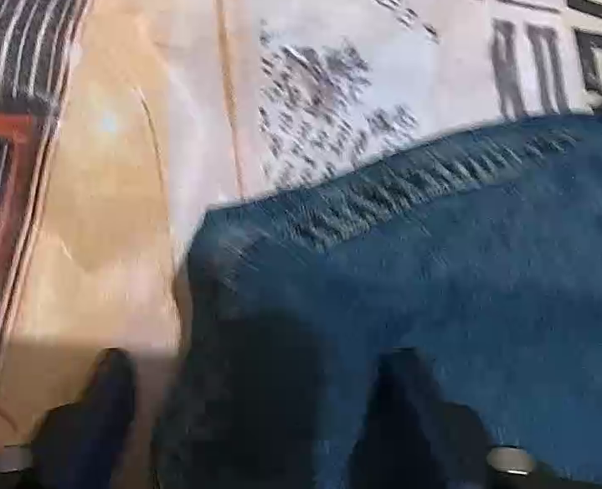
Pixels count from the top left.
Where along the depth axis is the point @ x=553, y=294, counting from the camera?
12.2 centimeters

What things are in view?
Blue cloth, patterned sheet, gripper fingers

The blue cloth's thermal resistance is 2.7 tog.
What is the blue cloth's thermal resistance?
2.7 tog

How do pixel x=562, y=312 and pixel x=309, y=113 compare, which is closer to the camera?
pixel x=562, y=312

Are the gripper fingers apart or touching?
Apart

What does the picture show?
A blurry close-up of a dark blue cloth with a stitched edge lying on a patterned surface, with two dark gripper fingers at the bottom.

